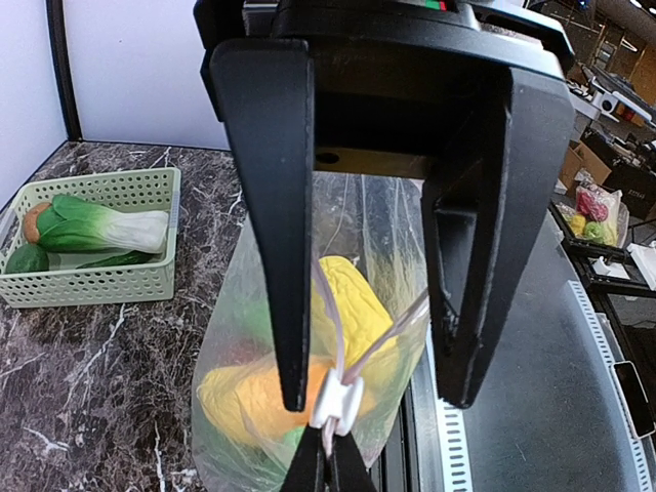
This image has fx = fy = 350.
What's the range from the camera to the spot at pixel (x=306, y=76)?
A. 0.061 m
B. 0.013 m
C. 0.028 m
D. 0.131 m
A.

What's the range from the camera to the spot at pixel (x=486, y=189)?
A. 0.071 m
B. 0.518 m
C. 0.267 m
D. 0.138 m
A.

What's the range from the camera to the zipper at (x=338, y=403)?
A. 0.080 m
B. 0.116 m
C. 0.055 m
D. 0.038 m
A.

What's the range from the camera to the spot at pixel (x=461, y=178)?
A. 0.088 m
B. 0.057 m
A.

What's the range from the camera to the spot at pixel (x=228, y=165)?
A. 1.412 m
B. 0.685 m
B.

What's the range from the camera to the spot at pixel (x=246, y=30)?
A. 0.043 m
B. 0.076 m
B.

